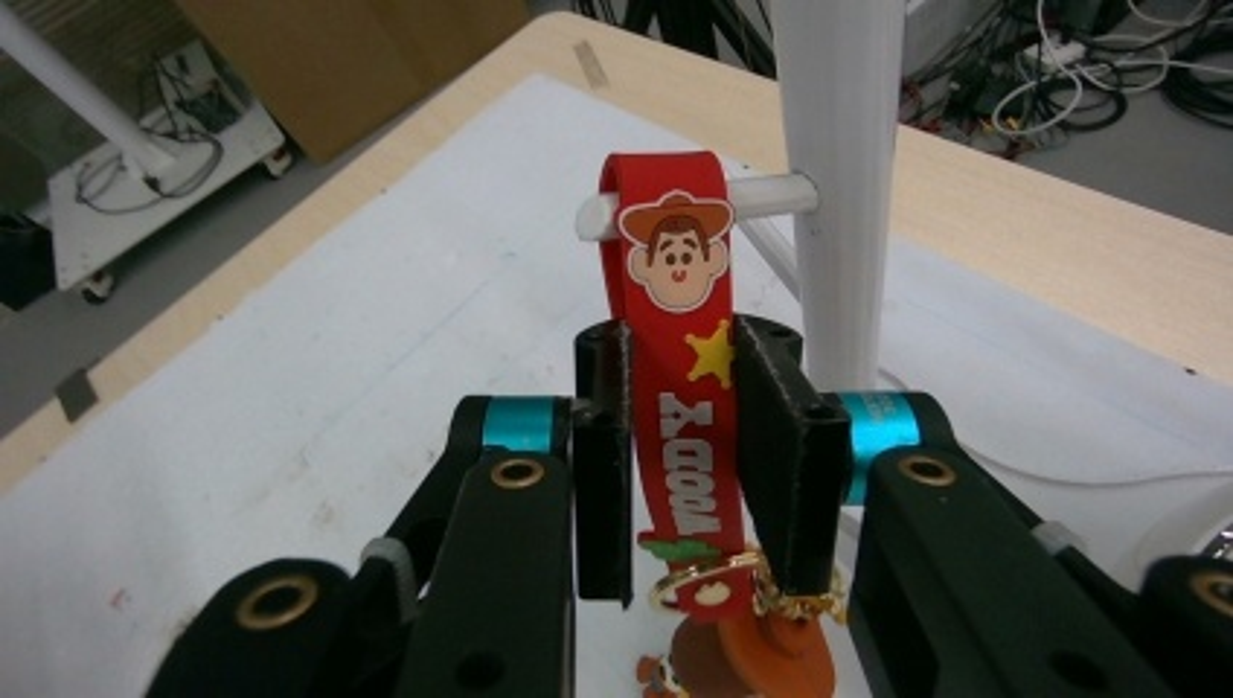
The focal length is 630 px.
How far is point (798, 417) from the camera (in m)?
0.076
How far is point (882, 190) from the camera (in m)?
0.120
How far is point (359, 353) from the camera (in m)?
0.335
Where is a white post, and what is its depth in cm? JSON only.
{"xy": [836, 36], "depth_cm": 9.5}
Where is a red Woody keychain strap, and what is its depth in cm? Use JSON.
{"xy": [664, 254], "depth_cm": 9.6}
